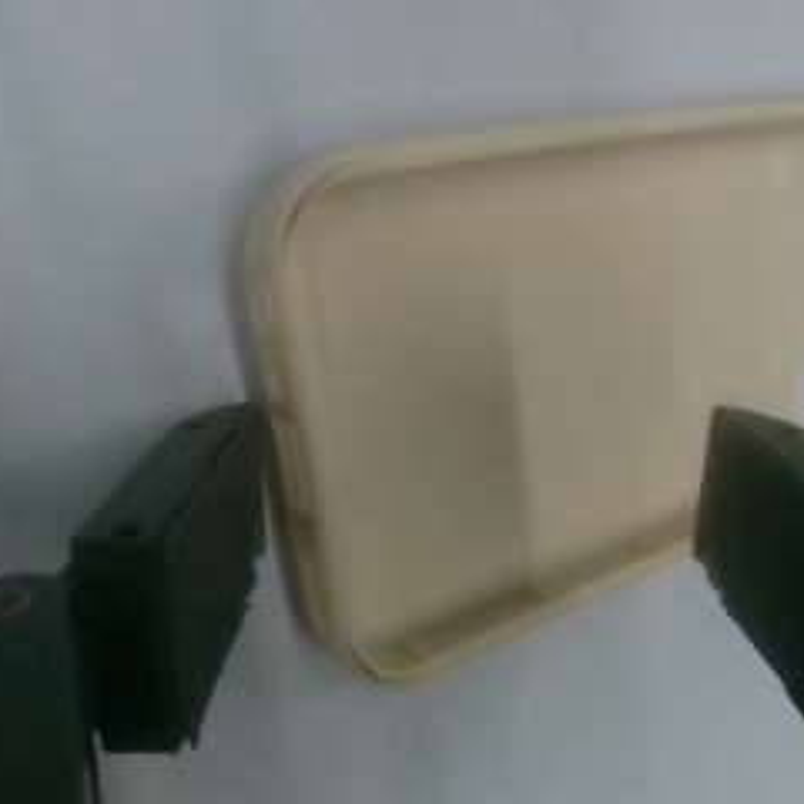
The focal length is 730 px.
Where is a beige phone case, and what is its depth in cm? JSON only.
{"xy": [577, 336], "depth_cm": 13.1}
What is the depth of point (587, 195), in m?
0.13
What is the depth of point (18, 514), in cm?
9.3
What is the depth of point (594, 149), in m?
0.13
